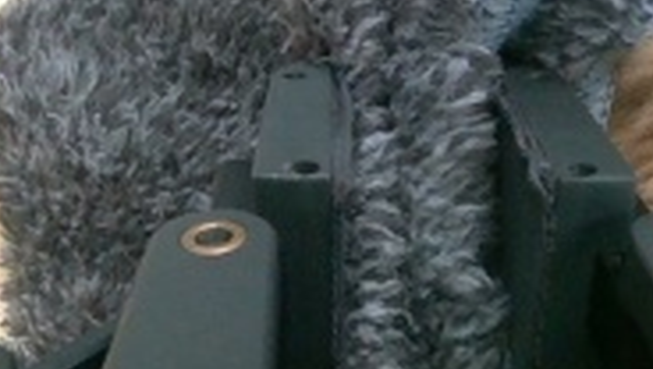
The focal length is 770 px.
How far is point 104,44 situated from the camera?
12.9cm

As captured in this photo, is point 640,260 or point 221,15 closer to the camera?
point 640,260

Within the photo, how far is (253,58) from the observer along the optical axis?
120mm

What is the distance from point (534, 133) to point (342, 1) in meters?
0.031

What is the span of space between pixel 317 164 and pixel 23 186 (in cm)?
6.6

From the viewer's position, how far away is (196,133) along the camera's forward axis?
11.9 cm

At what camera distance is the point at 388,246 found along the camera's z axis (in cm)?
9.2

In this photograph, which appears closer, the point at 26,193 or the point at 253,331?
the point at 253,331

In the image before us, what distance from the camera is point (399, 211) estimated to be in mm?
94

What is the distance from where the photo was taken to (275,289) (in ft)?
0.230

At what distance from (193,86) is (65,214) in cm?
2.8

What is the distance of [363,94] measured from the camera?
9.9 centimetres

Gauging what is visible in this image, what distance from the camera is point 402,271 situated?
3.61 inches

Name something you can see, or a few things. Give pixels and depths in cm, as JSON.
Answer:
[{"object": "grey fleece garment", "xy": [196, 65], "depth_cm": 12.3}]

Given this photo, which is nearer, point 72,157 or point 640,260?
point 640,260

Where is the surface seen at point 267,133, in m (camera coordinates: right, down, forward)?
(-0.007, -0.006, 0.088)

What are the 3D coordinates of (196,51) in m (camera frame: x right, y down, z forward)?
(-0.021, -0.022, 0.124)
